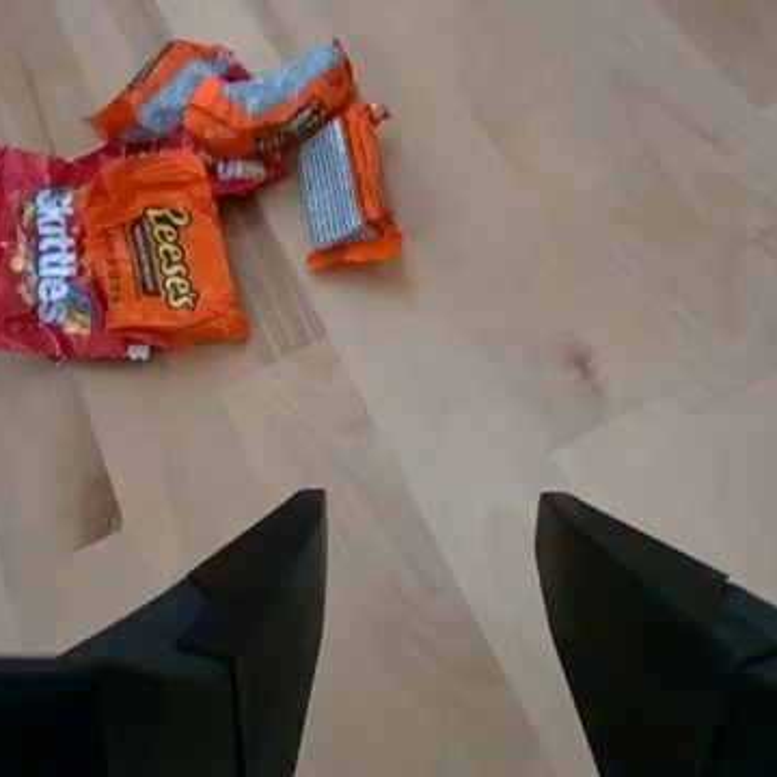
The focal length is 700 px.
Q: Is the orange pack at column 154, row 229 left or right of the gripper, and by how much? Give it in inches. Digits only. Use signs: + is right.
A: -3.7
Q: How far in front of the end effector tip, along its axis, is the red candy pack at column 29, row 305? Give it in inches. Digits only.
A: 6.1
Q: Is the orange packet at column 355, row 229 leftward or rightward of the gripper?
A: left
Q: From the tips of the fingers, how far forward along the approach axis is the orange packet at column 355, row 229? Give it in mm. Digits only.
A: 161
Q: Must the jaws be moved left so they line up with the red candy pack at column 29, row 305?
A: Yes.
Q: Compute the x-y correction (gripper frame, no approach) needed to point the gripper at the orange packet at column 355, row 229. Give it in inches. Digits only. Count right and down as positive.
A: -0.7, -0.9
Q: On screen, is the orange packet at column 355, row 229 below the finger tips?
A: No.
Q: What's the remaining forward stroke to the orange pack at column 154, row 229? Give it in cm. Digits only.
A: 16.9
